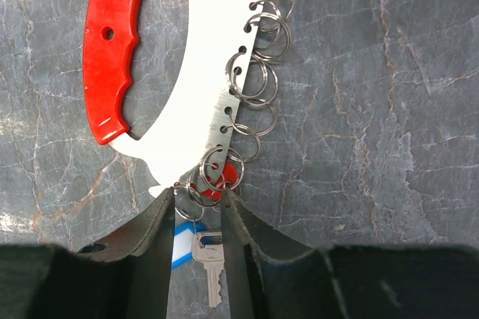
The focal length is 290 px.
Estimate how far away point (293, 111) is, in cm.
15.0
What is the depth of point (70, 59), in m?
0.16
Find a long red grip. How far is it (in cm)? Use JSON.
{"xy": [110, 29], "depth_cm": 15.1}
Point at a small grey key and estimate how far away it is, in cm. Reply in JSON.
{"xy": [206, 252], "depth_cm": 17.1}
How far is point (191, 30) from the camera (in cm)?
14.7
